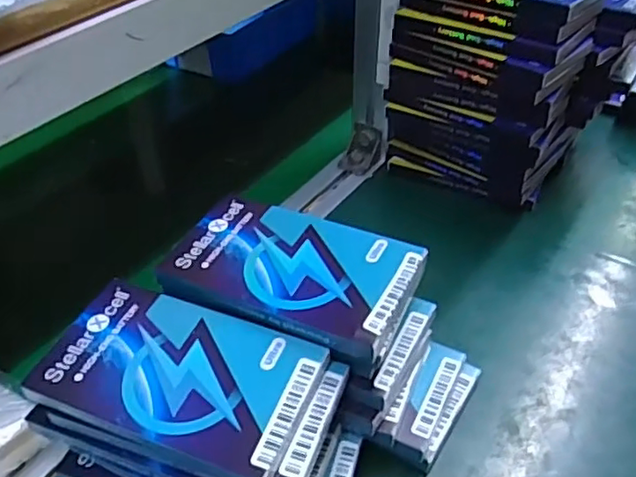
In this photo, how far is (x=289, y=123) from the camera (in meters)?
0.76

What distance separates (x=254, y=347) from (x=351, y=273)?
0.215 ft

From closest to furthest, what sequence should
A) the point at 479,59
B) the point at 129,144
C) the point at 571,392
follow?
the point at 571,392, the point at 479,59, the point at 129,144

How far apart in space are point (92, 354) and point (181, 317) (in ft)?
0.16

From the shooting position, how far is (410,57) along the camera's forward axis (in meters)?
0.51

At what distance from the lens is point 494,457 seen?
376 mm

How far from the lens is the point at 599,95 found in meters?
0.53

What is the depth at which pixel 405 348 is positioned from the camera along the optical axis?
13.99 inches

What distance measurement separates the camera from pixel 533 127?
0.48 metres

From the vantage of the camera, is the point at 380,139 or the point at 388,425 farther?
the point at 380,139

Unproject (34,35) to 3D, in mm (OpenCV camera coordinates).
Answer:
(-137, -98, 302)

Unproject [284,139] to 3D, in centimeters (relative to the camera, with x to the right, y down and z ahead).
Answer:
(-4.2, -12.2, 76.7)

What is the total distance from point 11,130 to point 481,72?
0.33m

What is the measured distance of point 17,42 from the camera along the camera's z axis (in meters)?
0.30

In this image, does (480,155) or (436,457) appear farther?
(480,155)

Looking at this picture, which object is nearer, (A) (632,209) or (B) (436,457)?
(B) (436,457)

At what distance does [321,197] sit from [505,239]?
163 mm

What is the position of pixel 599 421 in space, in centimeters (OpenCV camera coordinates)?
(17.4, 11.4, 38.6)

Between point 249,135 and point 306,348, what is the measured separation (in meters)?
0.50

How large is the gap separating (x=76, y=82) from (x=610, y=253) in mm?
407

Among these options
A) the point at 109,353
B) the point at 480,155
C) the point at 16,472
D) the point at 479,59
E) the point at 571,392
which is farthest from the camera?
the point at 480,155

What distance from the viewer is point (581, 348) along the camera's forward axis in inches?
16.78

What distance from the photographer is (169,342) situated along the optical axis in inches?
12.64
